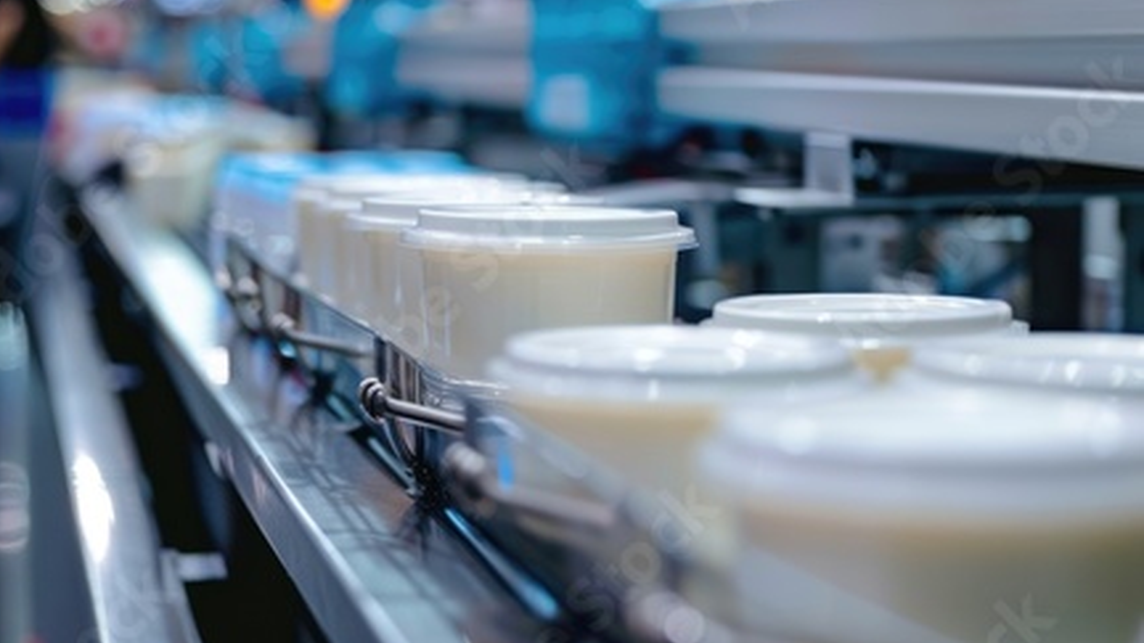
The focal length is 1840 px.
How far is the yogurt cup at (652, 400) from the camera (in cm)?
91.7
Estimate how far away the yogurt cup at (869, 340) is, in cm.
108.7
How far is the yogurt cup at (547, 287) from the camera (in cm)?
127.8
